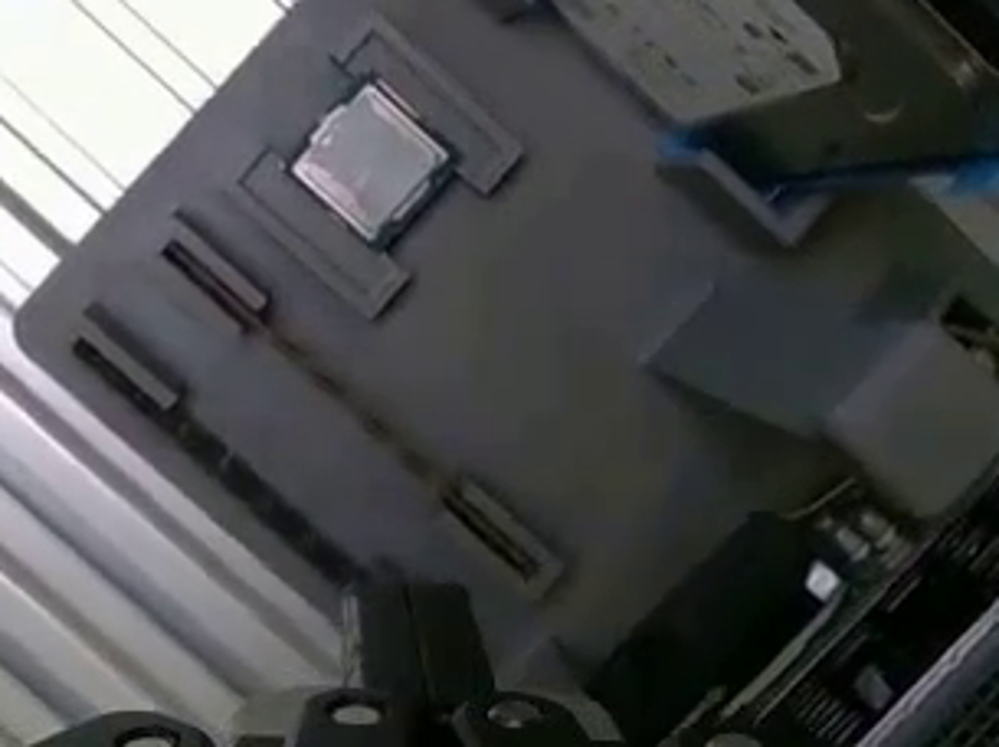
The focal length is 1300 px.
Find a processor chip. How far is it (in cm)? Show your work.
Position in the image: (371, 165)
Endpoints: (323, 118), (420, 206)
Size in the image = √((420 - 323)² + (206 - 118)²) = 131 px
Actual size ≈ 3.6 cm
Distance = focal length × actual size / size in the image = 1300 × 3.6 / 131 = 35.7 cm
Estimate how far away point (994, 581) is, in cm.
33.8
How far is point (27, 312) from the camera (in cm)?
36.5
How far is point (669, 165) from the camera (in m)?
0.357
